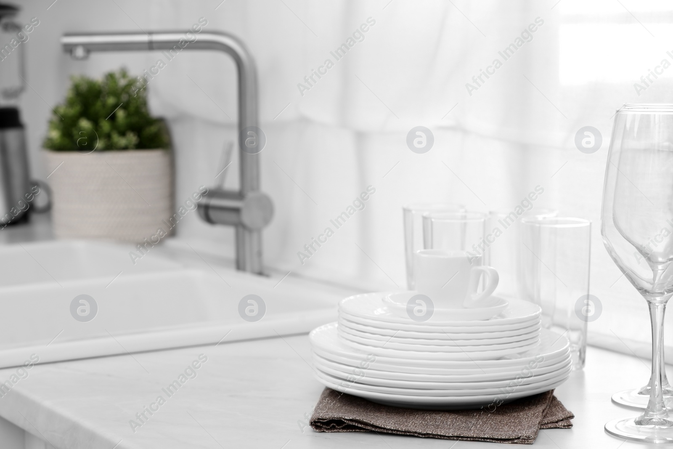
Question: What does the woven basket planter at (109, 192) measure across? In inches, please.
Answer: That'd be about 8.3 in.

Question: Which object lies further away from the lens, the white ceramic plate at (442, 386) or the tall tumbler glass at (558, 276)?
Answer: I'd go with the tall tumbler glass.

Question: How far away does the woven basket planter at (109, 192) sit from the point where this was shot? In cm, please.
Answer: Close to 219.3 cm.

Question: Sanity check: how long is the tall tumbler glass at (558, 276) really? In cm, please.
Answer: It's about 16.6 cm long.

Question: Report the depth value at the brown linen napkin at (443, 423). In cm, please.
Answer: Roughly 111.5 cm from the viewpoint.

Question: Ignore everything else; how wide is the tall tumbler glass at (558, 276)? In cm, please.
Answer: About 7.2 cm, judging by the image.

